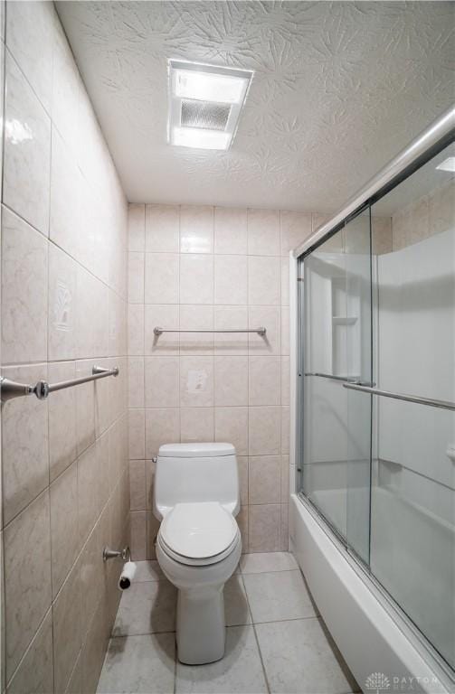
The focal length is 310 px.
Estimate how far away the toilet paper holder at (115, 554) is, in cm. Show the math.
Edge pixels: (102, 556), (130, 553)
Real size ≈ 11.7 cm
Size in the image = √((130 − 102)² + (556 − 553)²) = 28 px
Depth = focal length × real size / size in the image = 310 × 11.7 / 28 = 129.5 cm
